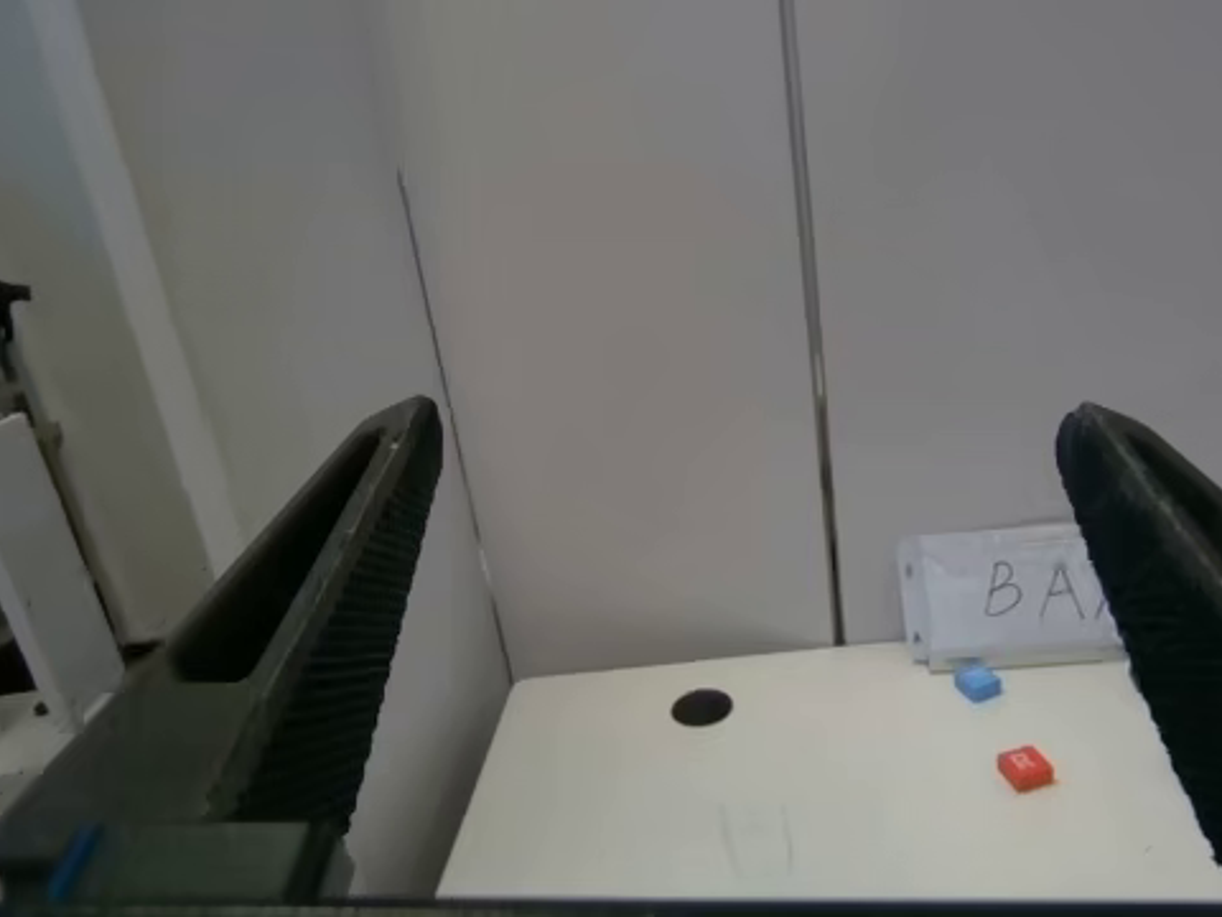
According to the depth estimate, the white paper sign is 79.4 centimeters from the camera.
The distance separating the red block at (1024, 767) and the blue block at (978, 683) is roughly 11.7 centimeters.
